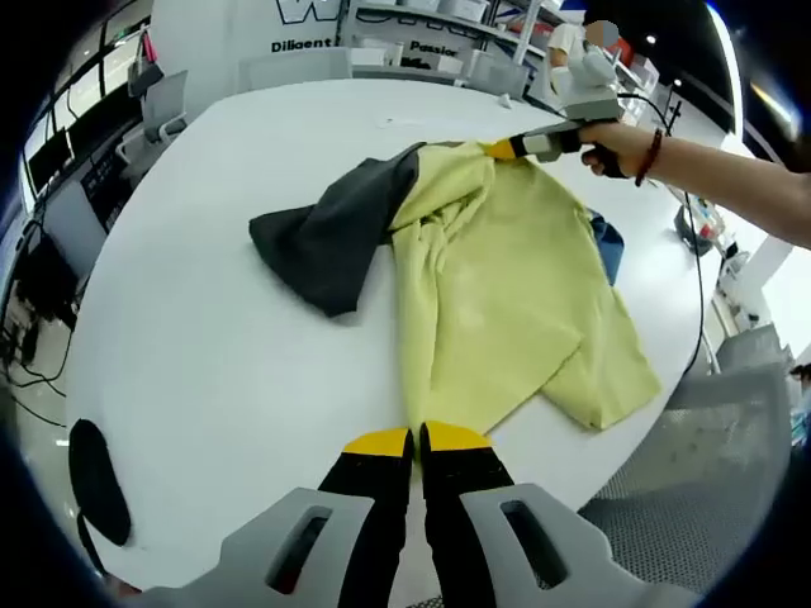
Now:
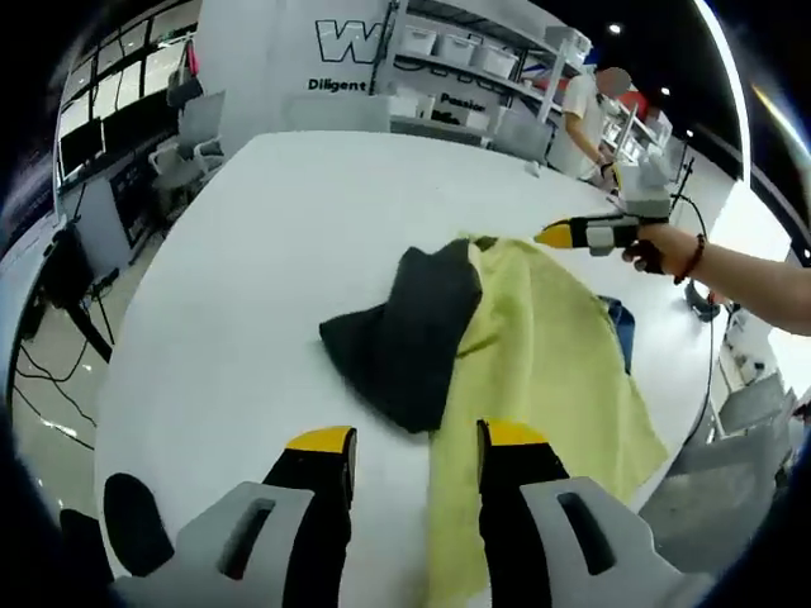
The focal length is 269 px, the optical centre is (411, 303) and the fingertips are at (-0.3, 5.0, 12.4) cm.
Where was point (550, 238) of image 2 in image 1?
[496, 151]
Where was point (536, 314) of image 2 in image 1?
[495, 215]
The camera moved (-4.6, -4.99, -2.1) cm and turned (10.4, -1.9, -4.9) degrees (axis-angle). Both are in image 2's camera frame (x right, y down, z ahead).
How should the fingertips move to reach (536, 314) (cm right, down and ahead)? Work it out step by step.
Same point in image 1: (495, 215)
Lens distortion: too large to triangulate
Estimated depth ≈ 30.0 cm
Right of the camera ≈ 15.1 cm
Down from the camera ≈ 1.3 cm
Offset = (right, down, depth) − fingertips = (15.1, 1.3, 30.0) − (-0.3, 5.0, 12.4) = (15.4, -3.7, 17.6) cm
Between the fingers? no
